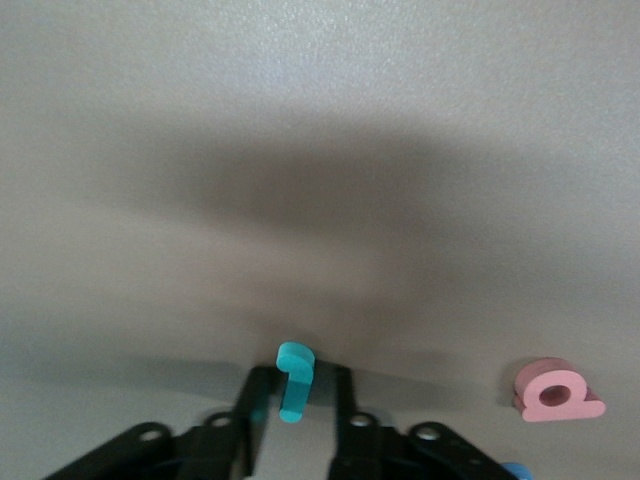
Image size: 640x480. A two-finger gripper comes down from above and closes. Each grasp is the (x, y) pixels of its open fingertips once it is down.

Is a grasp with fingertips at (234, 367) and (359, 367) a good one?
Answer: Yes

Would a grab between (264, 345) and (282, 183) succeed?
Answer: No

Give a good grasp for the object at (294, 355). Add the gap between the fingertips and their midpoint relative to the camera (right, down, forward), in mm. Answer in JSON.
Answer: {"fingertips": [[250, 379], [343, 380]], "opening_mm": 36, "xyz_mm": [-10, 53, 152]}

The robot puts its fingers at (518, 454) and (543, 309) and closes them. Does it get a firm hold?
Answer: Yes

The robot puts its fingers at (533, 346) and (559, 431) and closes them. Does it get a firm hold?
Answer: Yes

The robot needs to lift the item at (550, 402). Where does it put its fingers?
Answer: [[549, 431], [570, 337]]

